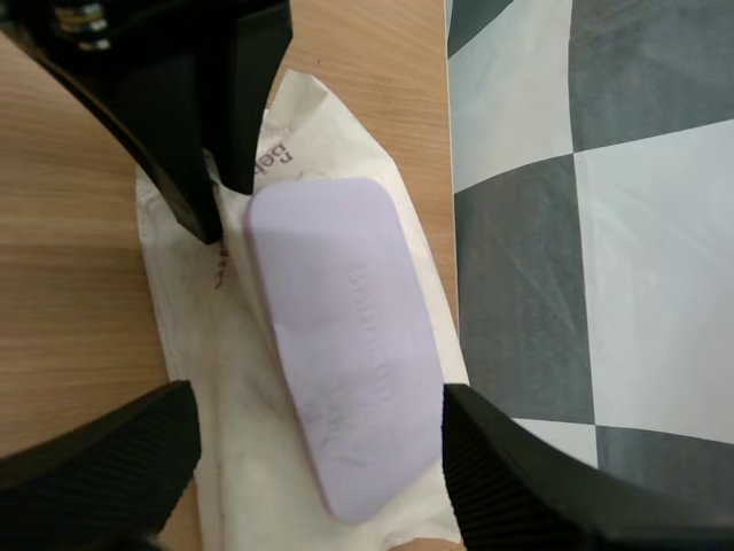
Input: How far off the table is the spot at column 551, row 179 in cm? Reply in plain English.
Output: Measured up from the table, the spot at column 551, row 179 is at 6.5 centimetres.
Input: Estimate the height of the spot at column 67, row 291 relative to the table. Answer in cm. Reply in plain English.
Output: The spot at column 67, row 291 is 0.0 centimetres above the table.
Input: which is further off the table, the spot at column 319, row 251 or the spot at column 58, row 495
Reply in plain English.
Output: The one that's higher is the spot at column 58, row 495.
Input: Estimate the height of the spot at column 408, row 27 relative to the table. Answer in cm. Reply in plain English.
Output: Measured up from the table, the spot at column 408, row 27 is at 0.0 centimetres.
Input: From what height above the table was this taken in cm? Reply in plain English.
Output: The lens's height over the table is 20.2 centimetres.
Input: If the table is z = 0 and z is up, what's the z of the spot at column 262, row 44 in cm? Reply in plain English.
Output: Measured up from the table, the spot at column 262, row 44 is at 10.2 centimetres.
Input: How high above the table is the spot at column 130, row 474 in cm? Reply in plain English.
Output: Measured up from the table, the spot at column 130, row 474 is at 10.4 centimetres.
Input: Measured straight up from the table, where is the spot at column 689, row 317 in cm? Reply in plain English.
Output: Measured up from the table, the spot at column 689, row 317 is at 12.7 centimetres.
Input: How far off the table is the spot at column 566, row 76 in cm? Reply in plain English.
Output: The spot at column 566, row 76 is 7.6 centimetres above the table.
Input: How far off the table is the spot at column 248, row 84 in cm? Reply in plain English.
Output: Measured up from the table, the spot at column 248, row 84 is at 9.2 centimetres.
